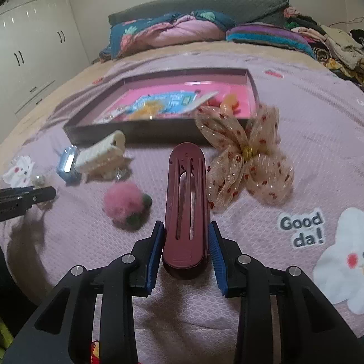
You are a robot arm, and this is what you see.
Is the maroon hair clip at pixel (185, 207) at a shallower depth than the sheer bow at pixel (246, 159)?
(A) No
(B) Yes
(B)

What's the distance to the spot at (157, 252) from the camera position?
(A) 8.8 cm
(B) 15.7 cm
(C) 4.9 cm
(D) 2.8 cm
(A)

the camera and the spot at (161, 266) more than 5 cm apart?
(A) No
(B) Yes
(B)

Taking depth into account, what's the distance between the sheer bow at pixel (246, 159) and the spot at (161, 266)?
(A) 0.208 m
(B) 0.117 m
(B)

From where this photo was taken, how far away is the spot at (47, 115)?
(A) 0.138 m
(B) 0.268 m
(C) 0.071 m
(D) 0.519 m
(D)

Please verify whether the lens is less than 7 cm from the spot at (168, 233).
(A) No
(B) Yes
(A)

